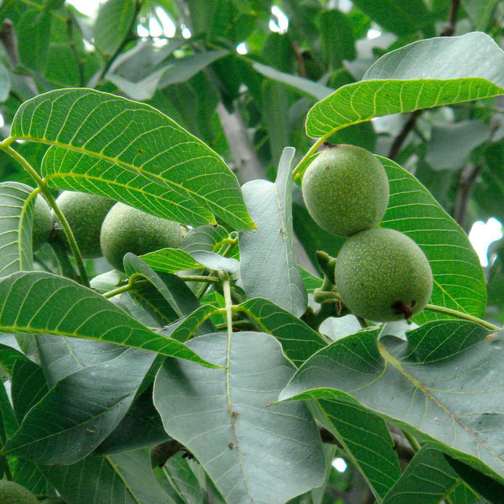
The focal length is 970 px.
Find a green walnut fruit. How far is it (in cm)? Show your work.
Pixel: (383, 275)
Endpoints: (341, 250), (426, 302)
Size in the image = sqrt((426 - 341)^2 + (302 - 250)^2) = 100 px
Physical size ≈ 4.6 cm
Distance from the camera = focal length * physical size / size in the image = 970 * 4.6 / 100 = 44.6 cm
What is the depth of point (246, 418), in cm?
38.7
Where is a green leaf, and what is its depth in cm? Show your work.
Pixel: (129, 156)
Endpoints: (18, 109), (252, 222)
Size in the image = sqrt((252 - 18)^2 + (222 - 109)^2) = 260 px
Physical size ≈ 11.8 cm
Distance from the camera = focal length * physical size / size in the image = 970 * 11.8 / 260 = 44.0 cm
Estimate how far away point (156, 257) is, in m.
0.47
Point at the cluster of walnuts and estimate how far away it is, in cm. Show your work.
Pixel: (368, 247)
Endpoints: (326, 149), (403, 318)
Size in the image = sqrt((403 - 326)^2 + (318 - 149)^2) = 186 px
Physical size ≈ 8.7 cm
Distance from the camera = focal length * physical size / size in the image = 970 * 8.7 / 186 = 45.4 cm
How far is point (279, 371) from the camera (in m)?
0.40
